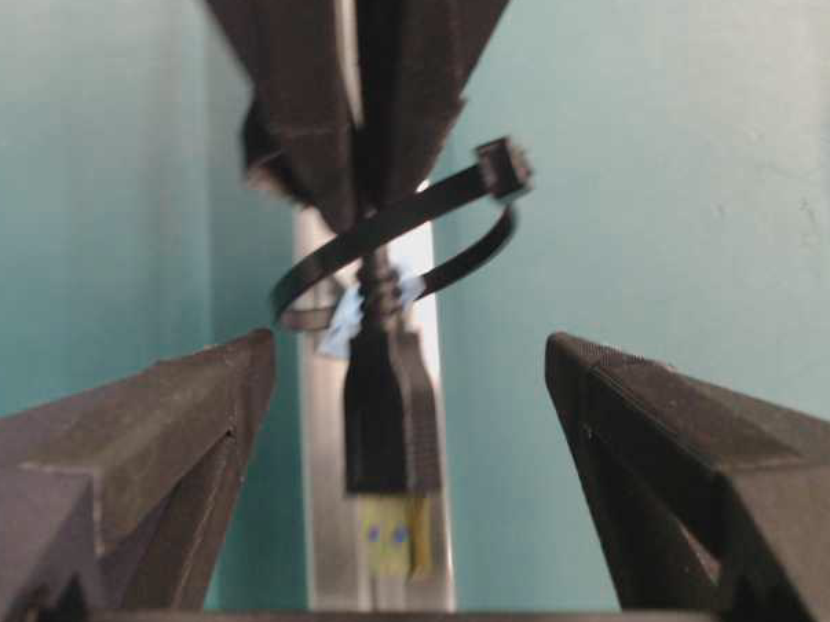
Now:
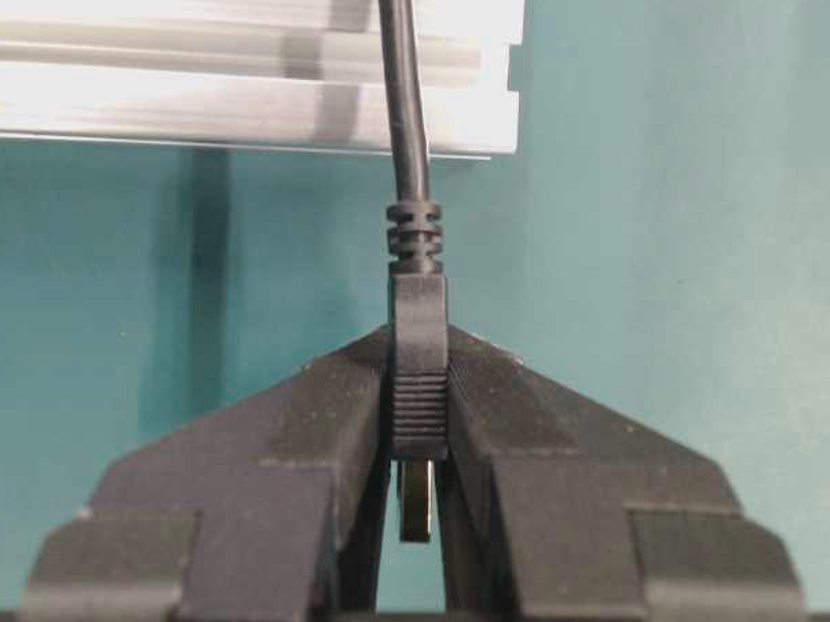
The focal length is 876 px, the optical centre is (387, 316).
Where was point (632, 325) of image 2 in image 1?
out of view
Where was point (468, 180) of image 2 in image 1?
out of view
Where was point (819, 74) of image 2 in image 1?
out of view
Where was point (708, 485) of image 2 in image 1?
on the gripper
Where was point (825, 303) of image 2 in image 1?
out of view
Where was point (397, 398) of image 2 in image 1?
moved
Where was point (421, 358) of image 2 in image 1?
moved
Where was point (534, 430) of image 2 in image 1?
on the gripper
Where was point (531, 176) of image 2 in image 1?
out of view
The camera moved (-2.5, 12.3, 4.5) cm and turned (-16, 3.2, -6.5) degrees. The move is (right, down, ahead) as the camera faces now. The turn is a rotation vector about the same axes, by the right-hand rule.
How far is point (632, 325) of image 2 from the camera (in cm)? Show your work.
Match in image 1: out of view, so can't triangulate
Estimated depth ≈ 19.0 cm
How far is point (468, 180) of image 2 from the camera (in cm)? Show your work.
Match in image 1: out of view, so can't triangulate
Estimated depth ≈ 18.1 cm
